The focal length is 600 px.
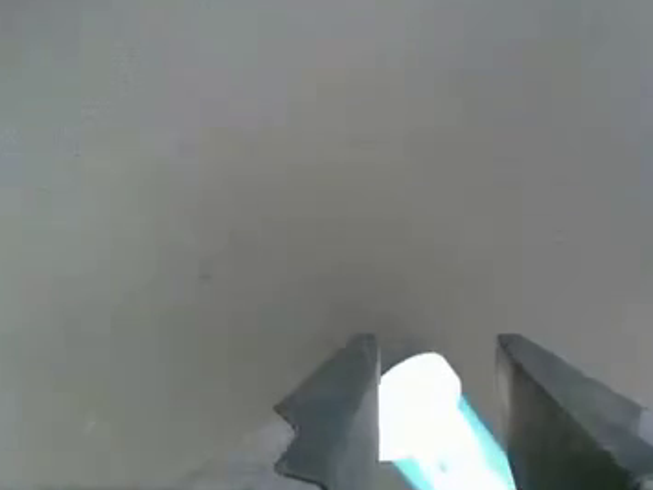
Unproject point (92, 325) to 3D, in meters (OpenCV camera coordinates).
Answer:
(-0.054, 0.019, 0.144)

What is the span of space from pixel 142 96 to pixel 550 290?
120mm

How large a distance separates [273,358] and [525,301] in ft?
0.24

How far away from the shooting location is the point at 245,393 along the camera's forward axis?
0.15 metres

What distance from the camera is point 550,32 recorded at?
0.17m

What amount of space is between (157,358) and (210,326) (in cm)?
1.4

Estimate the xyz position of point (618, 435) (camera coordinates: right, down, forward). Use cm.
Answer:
(3.2, 2.1, 6.3)

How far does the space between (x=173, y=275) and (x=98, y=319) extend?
20 mm

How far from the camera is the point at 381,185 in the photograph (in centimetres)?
15.6

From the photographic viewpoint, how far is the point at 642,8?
0.17 metres

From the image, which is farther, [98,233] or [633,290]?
[633,290]

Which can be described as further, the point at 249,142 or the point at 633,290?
the point at 633,290

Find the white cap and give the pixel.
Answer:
[420,389]

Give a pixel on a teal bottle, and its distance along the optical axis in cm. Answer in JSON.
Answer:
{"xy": [453, 463], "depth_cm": 14.4}

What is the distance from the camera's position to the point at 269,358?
152 mm

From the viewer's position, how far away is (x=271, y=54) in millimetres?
151

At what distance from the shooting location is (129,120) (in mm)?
145

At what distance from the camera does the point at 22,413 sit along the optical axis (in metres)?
0.14
